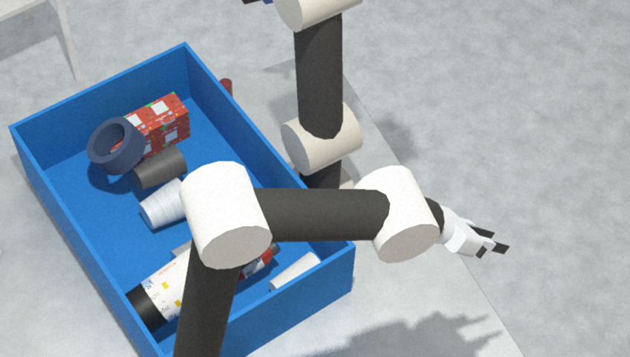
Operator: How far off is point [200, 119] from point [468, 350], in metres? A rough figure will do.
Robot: 0.8
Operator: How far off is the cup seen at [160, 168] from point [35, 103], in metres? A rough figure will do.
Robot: 1.5
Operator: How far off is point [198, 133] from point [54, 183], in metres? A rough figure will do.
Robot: 0.3
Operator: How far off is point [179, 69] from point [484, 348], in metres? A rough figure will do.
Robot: 0.9
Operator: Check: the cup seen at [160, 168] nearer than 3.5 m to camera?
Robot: Yes.
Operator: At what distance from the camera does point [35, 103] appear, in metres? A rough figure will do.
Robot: 3.3
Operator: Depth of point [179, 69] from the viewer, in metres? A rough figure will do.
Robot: 2.1
